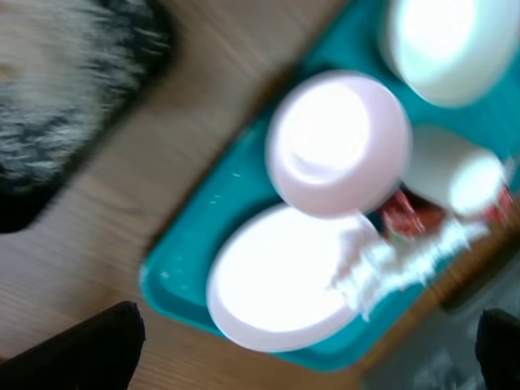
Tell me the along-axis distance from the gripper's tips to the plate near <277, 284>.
22.5 centimetres
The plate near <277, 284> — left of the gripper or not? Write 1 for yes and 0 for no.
1
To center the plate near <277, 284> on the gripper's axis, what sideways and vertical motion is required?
3.5 centimetres to the left, then 17.8 centimetres down
